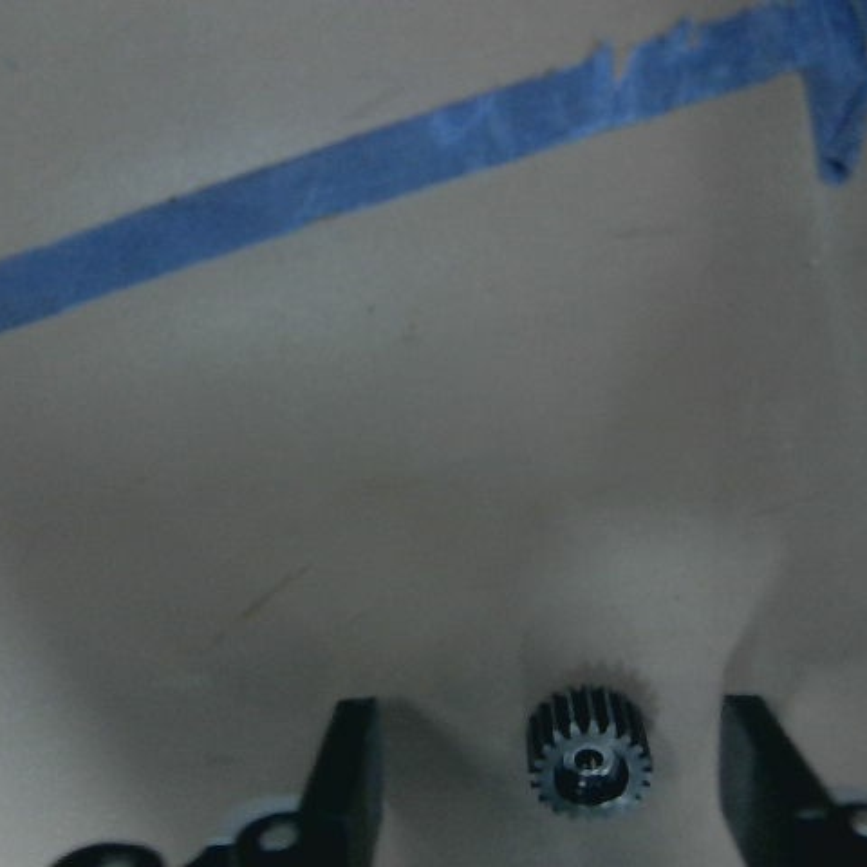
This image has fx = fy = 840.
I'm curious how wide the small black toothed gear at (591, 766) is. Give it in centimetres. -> roughly 2.1 centimetres
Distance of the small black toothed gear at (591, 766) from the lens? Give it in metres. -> roughly 0.150 metres
